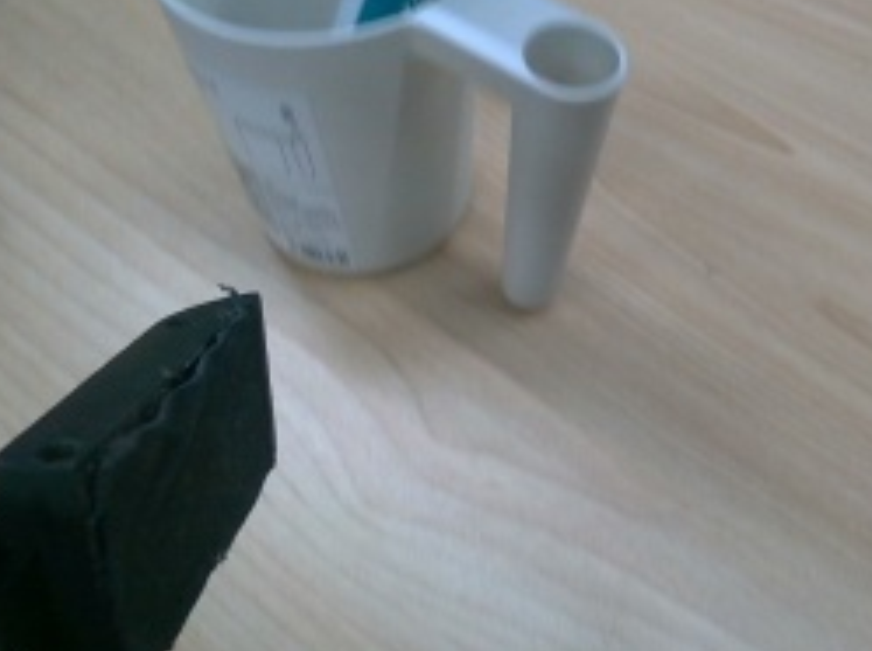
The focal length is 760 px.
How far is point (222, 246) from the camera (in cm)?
23.8
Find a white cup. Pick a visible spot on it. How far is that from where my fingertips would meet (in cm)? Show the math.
Where the fingertips would meet: pixel (584, 323), depth ~ 11.2 cm
White cup: pixel (341, 103), depth ~ 16.6 cm
Forward = object depth - fingertip depth = 16.6 - 11.2 = 5.4 cm
Right of the fingertips ~ -4.9 cm
Down from the fingertips ~ -4.5 cm
Distance = sqrt(forward**2 + right**2 + down**2) = sqrt(5.4**2 + (-4.9)**2 + (-4.5)**2) = 8.6 cm
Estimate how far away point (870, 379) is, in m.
0.229
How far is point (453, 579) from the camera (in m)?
0.192
